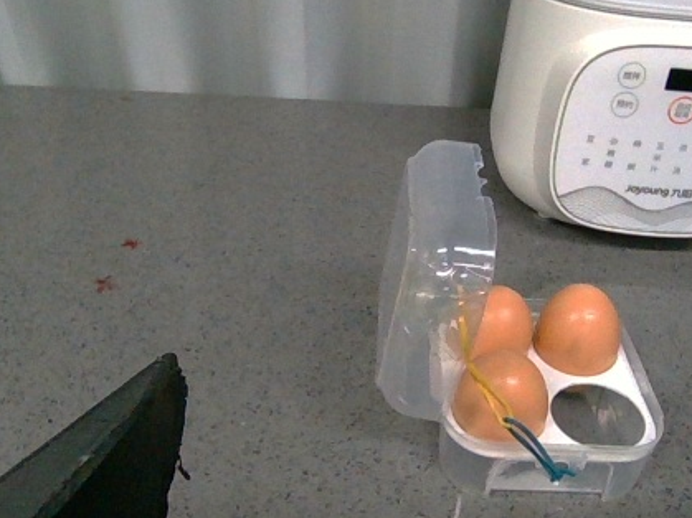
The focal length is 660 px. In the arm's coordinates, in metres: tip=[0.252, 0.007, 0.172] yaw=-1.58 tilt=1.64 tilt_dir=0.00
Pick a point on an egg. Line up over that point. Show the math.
Egg: pixel (580, 330)
Going straight down, the gripper lands: below the picture
Offset right in the picture ~ 0.081 m
Offset up in the picture ~ 0.177 m
Picture right, in the arm's axes = (cos(yaw), sin(yaw)) = (cos(-1.58), sin(-1.58)) = (-0.009, -1.000)
Picture up, in the arm's axes = (-sin(yaw), cos(yaw)) = (1.000, -0.009)
Move = offset right * picture right + offset up * picture up = 0.081 * (-0.009, -1.000) + 0.177 * (1.000, -0.009) = (0.176, -0.083) m
Goal = tip + move = (0.252, 0.007) + (0.176, -0.083) = (0.428, -0.076) m
Distance to move = sqrt(0.176**2 + (-0.083)**2) = 0.195 m
Lined up already (within 0.02 m)? 0.195 >= 0.02, so no
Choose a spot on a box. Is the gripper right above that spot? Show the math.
Box: pixel (601, 433)
Going straight down, the gripper lands: below the picture
Offset right in the picture ~ 0.087 m
Offset up in the picture ~ 0.142 m
Picture right, in the arm's axes = (cos(yaw), sin(yaw)) = (cos(-1.58), sin(-1.58)) = (-0.009, -1.000)
Picture up, in the arm's axes = (-sin(yaw), cos(yaw)) = (1.000, -0.009)
Move = offset right * picture right + offset up * picture up = 0.087 * (-0.009, -1.000) + 0.142 * (1.000, -0.009) = (0.141, -0.088) m
Goal = tip + move = (0.252, 0.007) + (0.141, -0.088) = (0.393, -0.081) m
Distance to move = sqrt(0.141**2 + (-0.088)**2) = 0.166 m
Lined up (within 0.02 m)? 0.166 >= 0.02, so no
